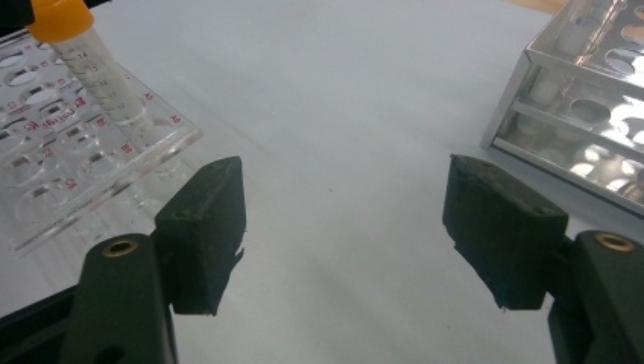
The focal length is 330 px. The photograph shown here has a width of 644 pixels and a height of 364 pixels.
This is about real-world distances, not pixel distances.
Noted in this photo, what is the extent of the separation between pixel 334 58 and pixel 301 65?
3.0 cm

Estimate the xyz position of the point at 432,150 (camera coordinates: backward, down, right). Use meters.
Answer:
(-0.220, -0.021, 0.074)

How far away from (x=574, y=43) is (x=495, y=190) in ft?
0.408

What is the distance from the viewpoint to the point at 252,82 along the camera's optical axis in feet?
0.903

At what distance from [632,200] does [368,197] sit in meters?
0.141

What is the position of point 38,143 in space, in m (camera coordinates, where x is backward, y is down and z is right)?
(-0.147, -0.017, -0.127)

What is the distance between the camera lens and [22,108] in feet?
0.536

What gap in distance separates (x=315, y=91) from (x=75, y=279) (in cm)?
19.9

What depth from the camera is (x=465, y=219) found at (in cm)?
9.2

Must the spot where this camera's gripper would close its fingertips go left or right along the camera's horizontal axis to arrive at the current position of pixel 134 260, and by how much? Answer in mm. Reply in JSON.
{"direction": "left", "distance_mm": 45}

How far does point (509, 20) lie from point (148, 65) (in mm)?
338

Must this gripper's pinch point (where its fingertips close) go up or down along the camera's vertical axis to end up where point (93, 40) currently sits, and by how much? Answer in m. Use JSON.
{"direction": "up", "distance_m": 0.060}

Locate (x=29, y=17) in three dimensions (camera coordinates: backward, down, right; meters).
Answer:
(-0.107, -0.053, -0.095)

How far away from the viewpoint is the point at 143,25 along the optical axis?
34.1 cm

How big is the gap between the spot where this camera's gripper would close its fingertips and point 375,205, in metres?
0.089

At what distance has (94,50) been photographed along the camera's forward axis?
0.410 ft

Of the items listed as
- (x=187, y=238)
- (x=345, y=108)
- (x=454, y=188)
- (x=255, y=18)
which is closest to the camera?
(x=187, y=238)

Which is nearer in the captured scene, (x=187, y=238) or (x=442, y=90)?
(x=187, y=238)

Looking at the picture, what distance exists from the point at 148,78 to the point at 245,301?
22.2 centimetres

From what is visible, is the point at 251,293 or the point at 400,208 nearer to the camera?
the point at 251,293

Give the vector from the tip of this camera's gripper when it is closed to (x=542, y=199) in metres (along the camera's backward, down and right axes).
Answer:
(0.037, -0.003, 0.042)

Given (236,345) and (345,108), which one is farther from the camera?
(345,108)

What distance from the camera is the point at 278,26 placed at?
1.068 feet

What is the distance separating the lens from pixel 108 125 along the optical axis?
14.9 cm

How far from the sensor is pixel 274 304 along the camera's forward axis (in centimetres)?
16.7

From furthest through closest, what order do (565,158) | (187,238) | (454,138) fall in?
1. (454,138)
2. (565,158)
3. (187,238)

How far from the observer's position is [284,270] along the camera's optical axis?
0.582 feet
